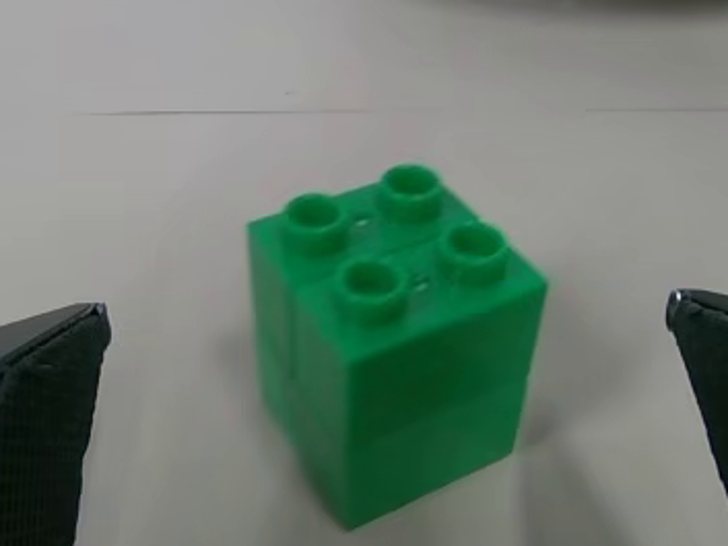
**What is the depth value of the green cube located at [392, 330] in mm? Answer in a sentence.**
It's 109 mm away.

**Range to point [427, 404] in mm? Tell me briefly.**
Approximately 117 mm.

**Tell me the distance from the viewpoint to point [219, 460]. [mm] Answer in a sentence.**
Its depth is about 136 mm.

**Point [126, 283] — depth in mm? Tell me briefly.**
Estimated at 166 mm.

